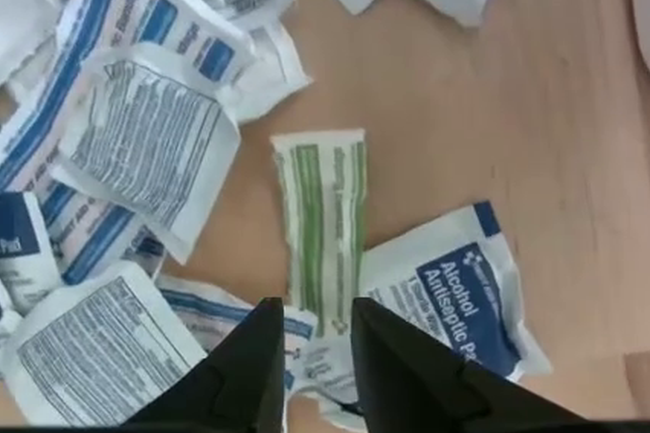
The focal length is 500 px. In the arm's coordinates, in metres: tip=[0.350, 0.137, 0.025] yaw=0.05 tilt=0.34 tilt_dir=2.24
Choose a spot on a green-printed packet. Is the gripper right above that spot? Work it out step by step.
Green-printed packet: pixel (319, 211)
Spot straight below the gripper: (342, 299)
Error right in the image: about -0.007 m
Error up in the image: about 0.024 m
Image right, in the arm's axes = (cos(yaw), sin(yaw)) = (cos(0.05), sin(0.05)) = (0.999, 0.050)
Image up, in the arm's axes = (-sin(yaw), cos(yaw)) = (-0.050, 0.999)
Move = error right * image right + error up * image up = -0.007 * (0.999, 0.050) + 0.024 * (-0.050, 0.999) = (-0.008, 0.024) m
Goal = tip + move = (0.350, 0.137) + (-0.008, 0.024) = (0.342, 0.161) m
Distance to move = sqrt((-0.008)^2 + 0.024^2) = 0.025 m
Lined up (within 0.02 m)? 0.025 >= 0.02, so no
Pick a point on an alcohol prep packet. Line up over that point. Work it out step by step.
Alcohol prep packet: pixel (455, 284)
Spot straight below the gripper: (342, 299)
Error right in the image: about 0.029 m
Error up in the image: about 0.006 m
Image right, in the arm's axes = (cos(yaw), sin(yaw)) = (cos(0.05), sin(0.05)) = (0.999, 0.050)
Image up, in the arm's axes = (-sin(yaw), cos(yaw)) = (-0.050, 0.999)
Move = error right * image right + error up * image up = 0.029 * (0.999, 0.050) + 0.006 * (-0.050, 0.999) = (0.029, 0.007) m
Goal = tip + move = (0.350, 0.137) + (0.029, 0.007) = (0.379, 0.144) m
Distance to move = sqrt(0.029^2 + 0.007^2) = 0.030 m
Lined up before moving (within 0.02 m)? 0.030 >= 0.02, so no
